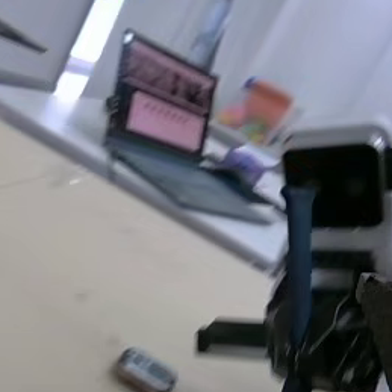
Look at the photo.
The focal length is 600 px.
In this image, the depth of the watch at (147, 371) is roughly 14.4 in.
Measured across, the watch at (147, 371) comes to 1.5 in.
